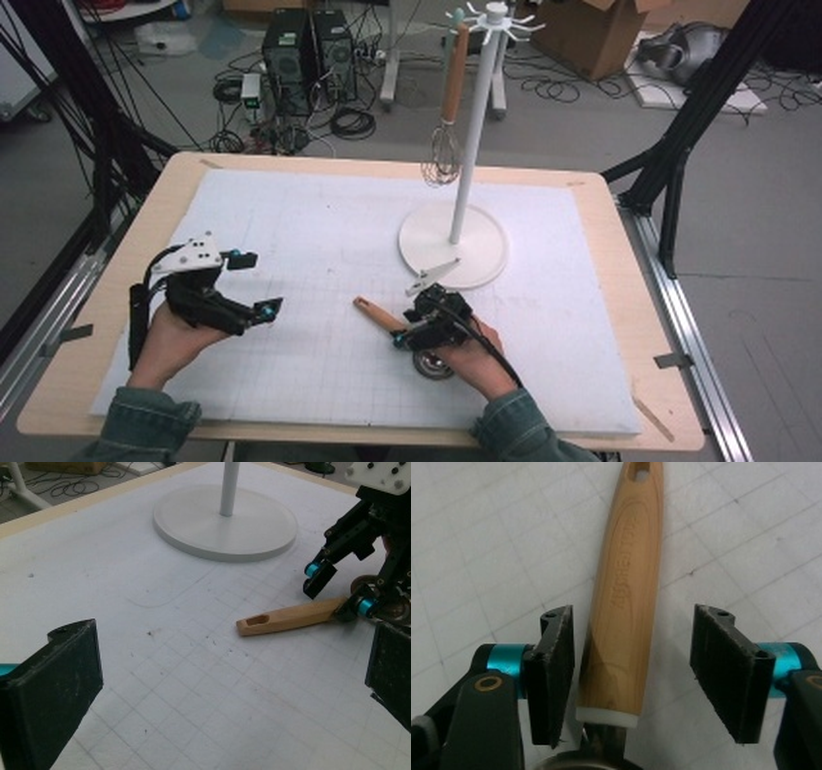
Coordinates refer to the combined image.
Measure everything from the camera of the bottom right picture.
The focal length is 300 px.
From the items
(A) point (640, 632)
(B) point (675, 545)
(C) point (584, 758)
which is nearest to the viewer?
(C) point (584, 758)

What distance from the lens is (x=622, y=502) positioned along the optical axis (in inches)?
4.74

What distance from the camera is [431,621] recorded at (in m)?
0.129

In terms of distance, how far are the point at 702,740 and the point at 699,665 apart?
2.9 centimetres

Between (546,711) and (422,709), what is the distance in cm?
7.9

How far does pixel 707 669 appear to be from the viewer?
3.33 inches

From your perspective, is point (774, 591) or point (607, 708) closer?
point (607, 708)

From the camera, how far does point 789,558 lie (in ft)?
0.394

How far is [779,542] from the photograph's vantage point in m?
0.123

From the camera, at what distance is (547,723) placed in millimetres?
68

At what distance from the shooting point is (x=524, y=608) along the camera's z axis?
126mm

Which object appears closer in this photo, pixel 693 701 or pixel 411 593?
pixel 693 701

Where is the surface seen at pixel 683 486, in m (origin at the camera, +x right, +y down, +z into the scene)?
(0.030, -0.059, 0.139)

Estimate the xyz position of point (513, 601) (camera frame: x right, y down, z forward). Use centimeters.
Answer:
(-4.5, -0.6, 12.8)

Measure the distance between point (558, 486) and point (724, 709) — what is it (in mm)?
126

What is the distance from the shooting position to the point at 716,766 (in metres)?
0.098

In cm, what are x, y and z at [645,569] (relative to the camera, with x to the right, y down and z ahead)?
(1.0, -1.7, 10.9)

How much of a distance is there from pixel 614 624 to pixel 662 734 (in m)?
0.041

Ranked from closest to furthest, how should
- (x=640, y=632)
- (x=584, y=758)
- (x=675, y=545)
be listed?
(x=584, y=758), (x=640, y=632), (x=675, y=545)

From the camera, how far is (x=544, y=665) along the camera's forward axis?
2.60 inches

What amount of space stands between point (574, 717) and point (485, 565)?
83 millimetres

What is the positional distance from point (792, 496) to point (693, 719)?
102 millimetres
